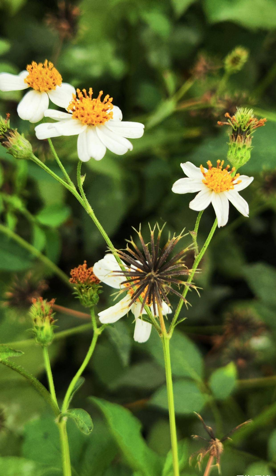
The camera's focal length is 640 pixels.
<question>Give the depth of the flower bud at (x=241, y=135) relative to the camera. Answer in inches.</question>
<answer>6.7 in</answer>
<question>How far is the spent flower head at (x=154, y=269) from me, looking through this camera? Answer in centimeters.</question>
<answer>15.7 cm</answer>
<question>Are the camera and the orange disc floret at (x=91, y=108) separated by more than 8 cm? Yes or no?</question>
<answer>Yes</answer>
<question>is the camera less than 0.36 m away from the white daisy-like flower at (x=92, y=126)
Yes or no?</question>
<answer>Yes</answer>
